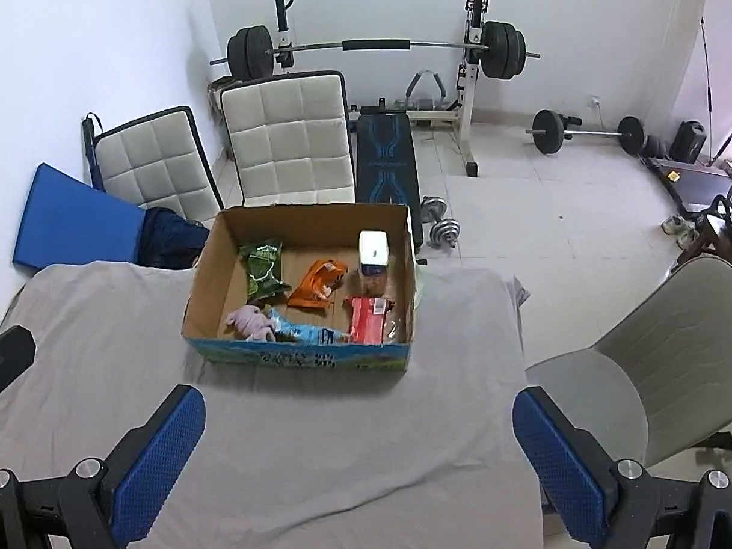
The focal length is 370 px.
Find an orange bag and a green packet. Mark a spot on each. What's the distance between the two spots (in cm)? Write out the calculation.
Orange bag: pixel (316, 290), depth ≈ 60.8 cm
Green packet: pixel (262, 257), depth ≈ 64.0 cm
Offset across the image ≈ 11.5 cm
Depth offset = 64.0 − 60.8 = 3.2 cm
Distance = √(offset across the image² + depth offset²) = √(11.5² + 3.2²) = 11.9 cm
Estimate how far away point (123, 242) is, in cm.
99.2
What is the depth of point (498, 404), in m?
0.522
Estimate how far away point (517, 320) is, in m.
0.617
